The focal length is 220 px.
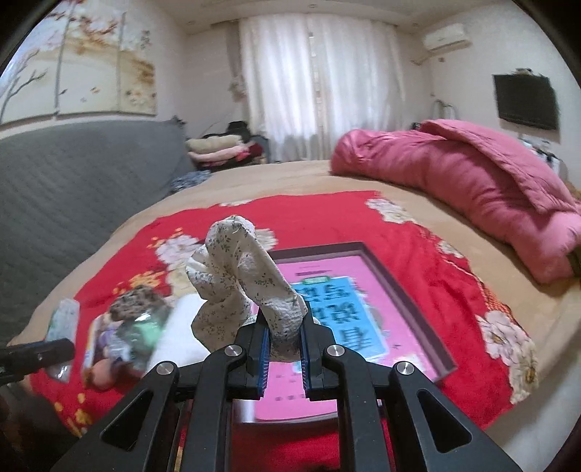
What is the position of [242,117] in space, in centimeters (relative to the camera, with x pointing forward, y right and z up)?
(251.0, -57.2, 169.5)

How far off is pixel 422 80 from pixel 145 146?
3625 mm

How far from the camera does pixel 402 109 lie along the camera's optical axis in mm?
2440

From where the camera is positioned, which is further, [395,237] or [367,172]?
[367,172]

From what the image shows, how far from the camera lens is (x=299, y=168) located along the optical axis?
1.431 meters

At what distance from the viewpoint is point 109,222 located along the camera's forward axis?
76.6 centimetres

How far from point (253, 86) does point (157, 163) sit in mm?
1836

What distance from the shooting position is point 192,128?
2392 mm

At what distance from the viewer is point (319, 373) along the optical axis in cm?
6.9

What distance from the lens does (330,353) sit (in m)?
0.074

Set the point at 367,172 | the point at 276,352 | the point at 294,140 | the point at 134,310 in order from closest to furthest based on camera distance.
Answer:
the point at 276,352
the point at 134,310
the point at 367,172
the point at 294,140

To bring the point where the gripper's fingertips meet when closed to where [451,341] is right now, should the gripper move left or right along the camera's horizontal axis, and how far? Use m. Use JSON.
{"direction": "right", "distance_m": 0.213}

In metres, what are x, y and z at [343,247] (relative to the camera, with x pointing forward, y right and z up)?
(0.422, 0.109, 0.003)

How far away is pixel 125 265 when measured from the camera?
47.4cm

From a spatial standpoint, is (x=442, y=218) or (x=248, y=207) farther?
(x=248, y=207)

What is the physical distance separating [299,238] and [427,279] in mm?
307

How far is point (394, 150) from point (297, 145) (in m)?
2.018

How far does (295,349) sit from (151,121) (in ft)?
6.951

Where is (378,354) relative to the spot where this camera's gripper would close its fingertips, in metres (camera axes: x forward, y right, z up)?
(0.099, 0.108, -0.089)

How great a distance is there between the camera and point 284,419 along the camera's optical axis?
171mm

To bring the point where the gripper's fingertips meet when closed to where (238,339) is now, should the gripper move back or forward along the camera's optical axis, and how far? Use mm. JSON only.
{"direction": "back", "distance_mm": 42}

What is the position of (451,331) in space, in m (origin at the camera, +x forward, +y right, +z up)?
(0.227, 0.223, -0.111)

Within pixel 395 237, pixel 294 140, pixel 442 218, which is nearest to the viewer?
pixel 395 237

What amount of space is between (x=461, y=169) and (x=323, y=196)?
1.623 ft

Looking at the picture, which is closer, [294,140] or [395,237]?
[395,237]

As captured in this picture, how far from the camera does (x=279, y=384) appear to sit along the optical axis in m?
0.212

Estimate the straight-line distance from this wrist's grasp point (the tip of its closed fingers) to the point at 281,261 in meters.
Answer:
0.291
